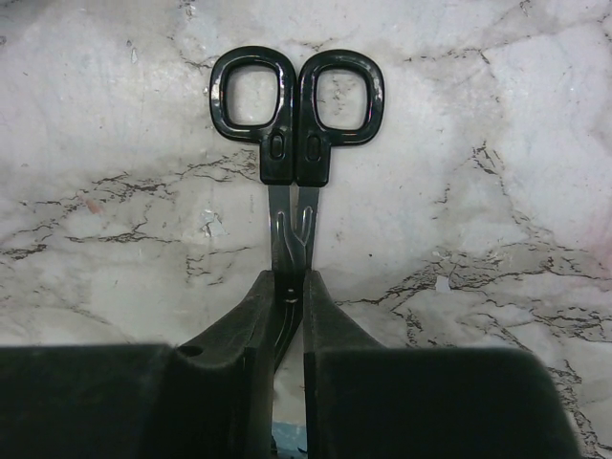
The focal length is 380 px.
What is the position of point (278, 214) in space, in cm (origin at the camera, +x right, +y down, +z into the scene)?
(-1.1, -0.6, 14.4)

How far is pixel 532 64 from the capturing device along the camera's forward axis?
13.2cm

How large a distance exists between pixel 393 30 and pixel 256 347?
0.116m

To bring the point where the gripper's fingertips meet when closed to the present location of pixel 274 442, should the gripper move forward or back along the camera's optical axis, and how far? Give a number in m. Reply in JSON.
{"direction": "forward", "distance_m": 0.034}

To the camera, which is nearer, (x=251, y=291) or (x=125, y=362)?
(x=125, y=362)

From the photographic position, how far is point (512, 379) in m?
0.032

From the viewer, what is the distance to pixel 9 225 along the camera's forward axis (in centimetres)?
15.4

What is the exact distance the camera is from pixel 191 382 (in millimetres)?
43

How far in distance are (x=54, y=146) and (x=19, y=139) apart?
1.4 cm

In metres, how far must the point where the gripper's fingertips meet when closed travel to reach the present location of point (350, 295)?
0.024

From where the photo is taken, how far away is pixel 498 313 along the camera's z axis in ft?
0.498

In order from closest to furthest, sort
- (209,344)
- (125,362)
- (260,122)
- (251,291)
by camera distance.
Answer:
1. (125,362)
2. (209,344)
3. (251,291)
4. (260,122)

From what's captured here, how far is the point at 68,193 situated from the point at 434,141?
14.5cm

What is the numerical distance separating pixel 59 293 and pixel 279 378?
101mm

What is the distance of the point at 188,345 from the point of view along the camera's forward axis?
8.0 cm

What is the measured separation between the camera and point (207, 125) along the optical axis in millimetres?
142

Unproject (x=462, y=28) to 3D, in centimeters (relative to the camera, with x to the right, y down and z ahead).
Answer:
(5.4, -7.1, 13.1)

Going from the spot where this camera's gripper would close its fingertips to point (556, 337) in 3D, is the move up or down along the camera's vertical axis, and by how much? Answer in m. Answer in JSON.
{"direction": "down", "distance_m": 0.024}

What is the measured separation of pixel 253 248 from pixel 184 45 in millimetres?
80

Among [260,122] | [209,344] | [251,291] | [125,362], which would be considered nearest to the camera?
[125,362]

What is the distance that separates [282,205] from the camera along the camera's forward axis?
142 millimetres

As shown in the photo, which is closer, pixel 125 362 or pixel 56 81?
pixel 125 362

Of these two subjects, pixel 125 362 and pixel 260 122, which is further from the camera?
pixel 260 122

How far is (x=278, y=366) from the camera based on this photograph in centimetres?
16.2

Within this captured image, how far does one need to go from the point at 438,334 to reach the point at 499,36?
114 mm

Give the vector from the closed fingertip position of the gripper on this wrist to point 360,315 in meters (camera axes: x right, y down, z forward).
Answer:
(0.028, 0.015, 0.006)

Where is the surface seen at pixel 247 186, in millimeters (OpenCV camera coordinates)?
(-24, -17, 146)
